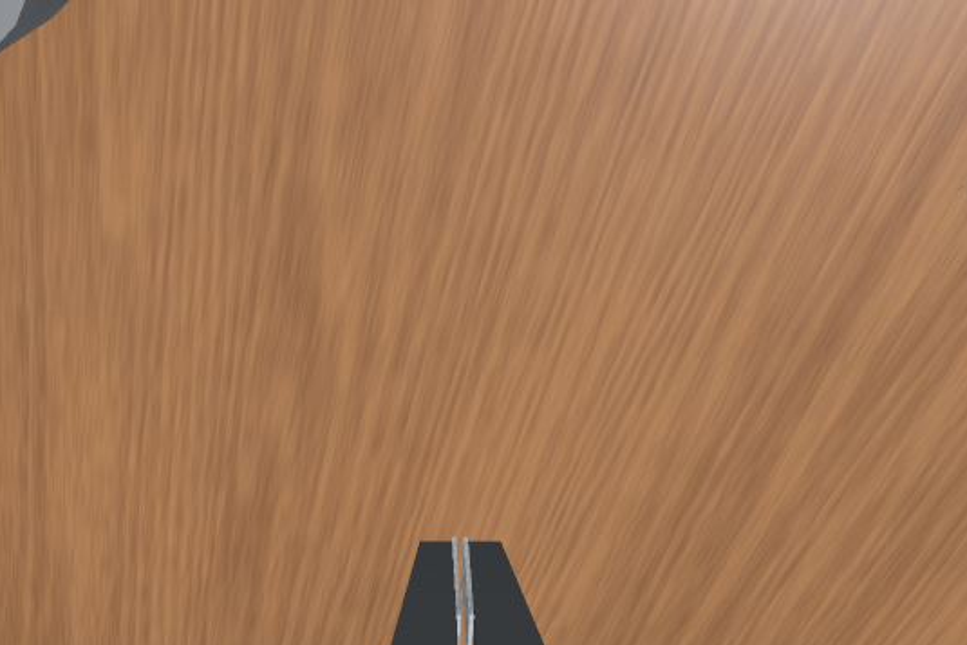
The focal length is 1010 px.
distance camera the surface at (497, 46)
Answer: The distance from the camera to the surface at (497, 46) is 13.2 cm.
Where does the surface at (497, 46) sit laterally compared with the fingertips?
Answer: Centering the tool tip on the surface at (497, 46) calls for a sideways translation of 0.6 cm right.
